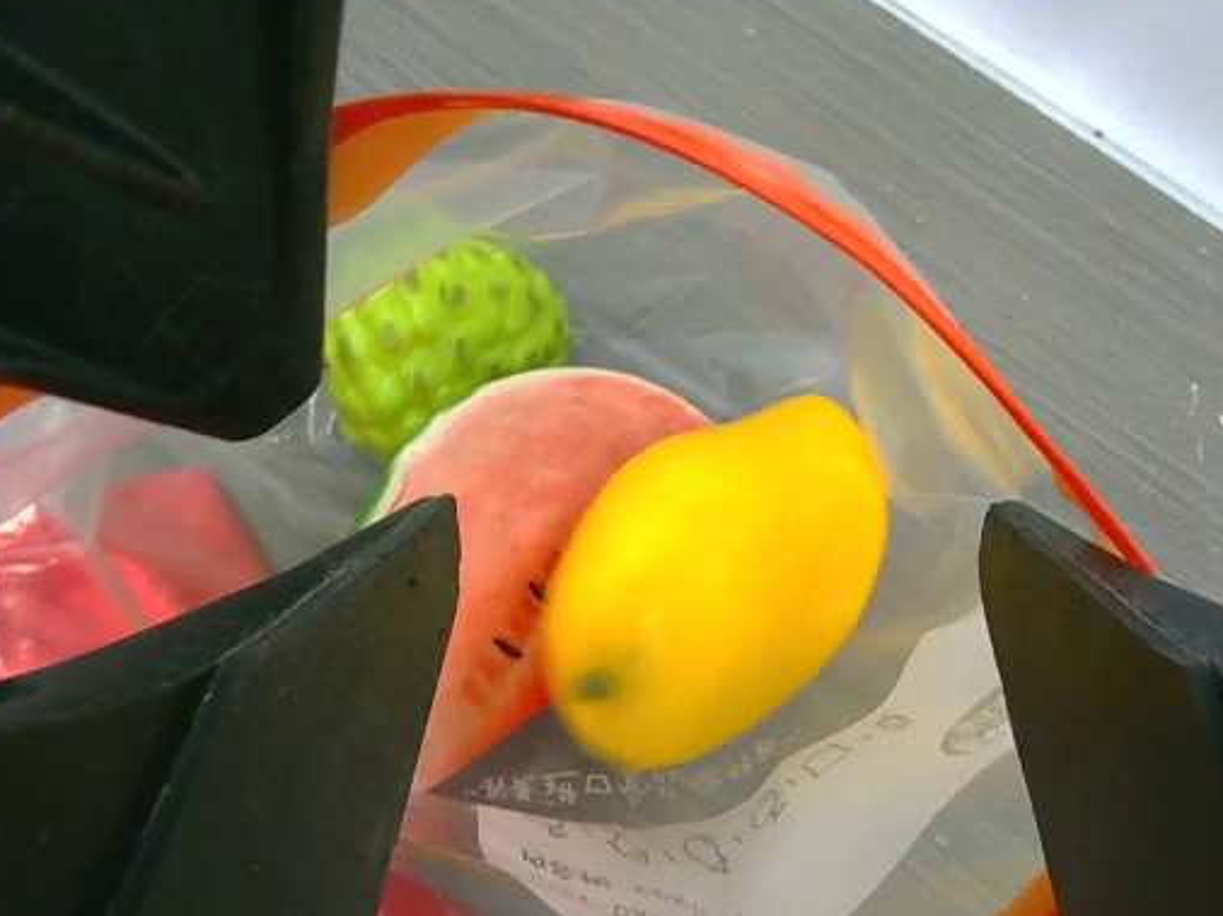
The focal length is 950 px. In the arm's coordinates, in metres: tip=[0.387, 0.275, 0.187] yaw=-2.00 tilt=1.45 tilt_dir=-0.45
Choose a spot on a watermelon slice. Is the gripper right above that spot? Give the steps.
Watermelon slice: pixel (525, 455)
Going straight down, the gripper lands at: (647, 663)
Gap right in the picture: about -0.032 m
Gap up in the picture: about 0.059 m
Picture right, in the arm's axes = (cos(yaw), sin(yaw)) = (cos(-2.00), sin(-2.00)) = (-0.416, -0.909)
Picture up, in the arm's axes = (-sin(yaw), cos(yaw)) = (0.909, -0.416)
Move = gap right * picture right + gap up * picture up = -0.032 * (-0.416, -0.909) + 0.059 * (0.909, -0.416) = (0.067, 0.005) m
New position = tip + move = (0.387, 0.275) + (0.067, 0.005) = (0.454, 0.280) m
Distance to move = sqrt(0.067^2 + 0.005^2) = 0.067 m
Lined up (within 0.02 m)? 0.067 >= 0.02, so no
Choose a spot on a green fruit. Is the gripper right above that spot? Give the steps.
Green fruit: pixel (477, 317)
Going straight down, the gripper lands at: (647, 663)
Gap right in the picture: about -0.051 m
Gap up in the picture: about 0.101 m
Picture right, in the arm's axes = (cos(yaw), sin(yaw)) = (cos(-2.00), sin(-2.00)) = (-0.416, -0.909)
Picture up, in the arm's axes = (-sin(yaw), cos(yaw)) = (0.909, -0.416)
Move = gap right * picture right + gap up * picture up = -0.051 * (-0.416, -0.909) + 0.101 * (0.909, -0.416) = (0.113, 0.004) m
New position = tip + move = (0.387, 0.275) + (0.113, 0.004) = (0.500, 0.279) m
Distance to move = sqrt(0.113^2 + 0.004^2) = 0.113 m
Lined up (within 0.02 m)? 0.113 >= 0.02, so no
